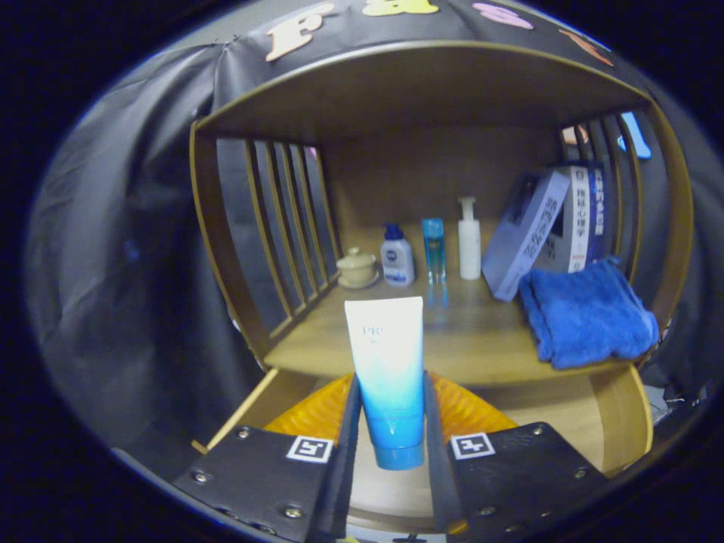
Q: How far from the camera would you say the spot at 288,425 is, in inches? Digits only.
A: 3.2
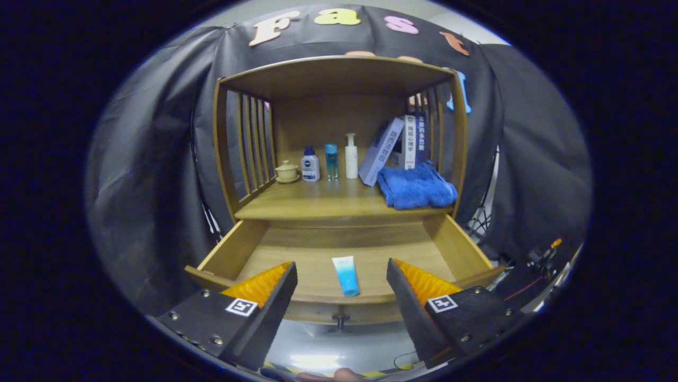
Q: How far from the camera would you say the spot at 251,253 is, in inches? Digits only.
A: 15.8
